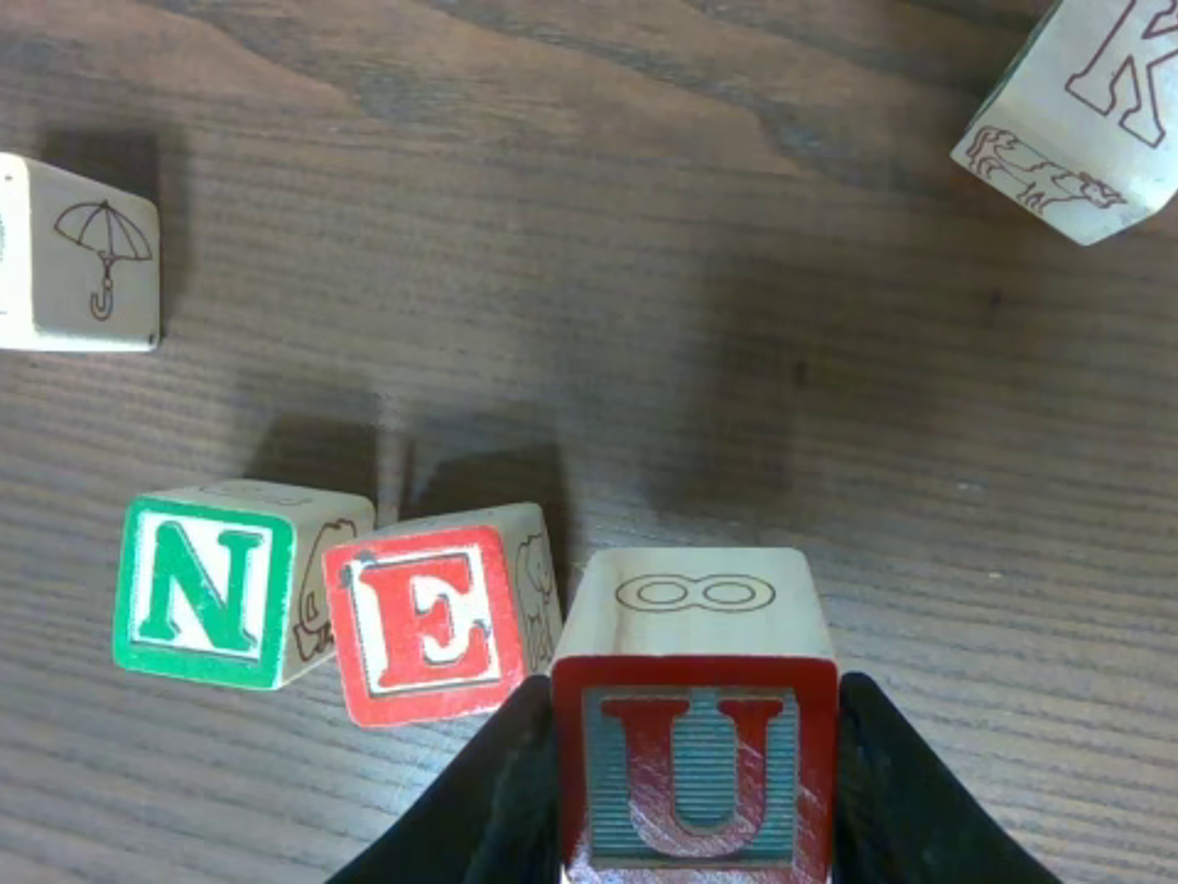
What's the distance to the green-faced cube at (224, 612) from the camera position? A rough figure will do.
129 millimetres.

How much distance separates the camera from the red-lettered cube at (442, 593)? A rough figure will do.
127 millimetres.

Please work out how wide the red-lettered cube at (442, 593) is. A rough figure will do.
38 millimetres.

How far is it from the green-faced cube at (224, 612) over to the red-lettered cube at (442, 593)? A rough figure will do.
37 millimetres.

